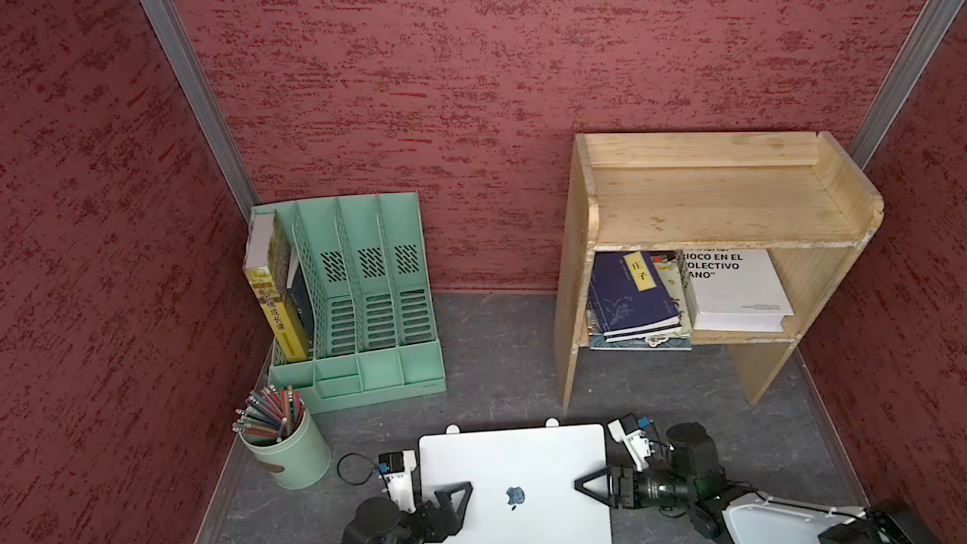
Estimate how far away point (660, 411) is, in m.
1.033
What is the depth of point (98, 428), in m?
0.689
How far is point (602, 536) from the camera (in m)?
0.829
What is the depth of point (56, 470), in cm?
62.7
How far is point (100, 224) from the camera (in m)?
0.692
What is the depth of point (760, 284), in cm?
89.7
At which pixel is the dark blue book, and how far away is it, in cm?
(630, 300), 88.8 cm
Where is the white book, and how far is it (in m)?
(730, 289), 0.894 m
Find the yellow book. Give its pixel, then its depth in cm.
(260, 254), 91.3 cm
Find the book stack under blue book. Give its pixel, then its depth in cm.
(682, 340), 86.3 cm
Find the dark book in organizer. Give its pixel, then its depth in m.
(298, 289), 1.015 m
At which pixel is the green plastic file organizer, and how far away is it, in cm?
(359, 267), 116.5 cm
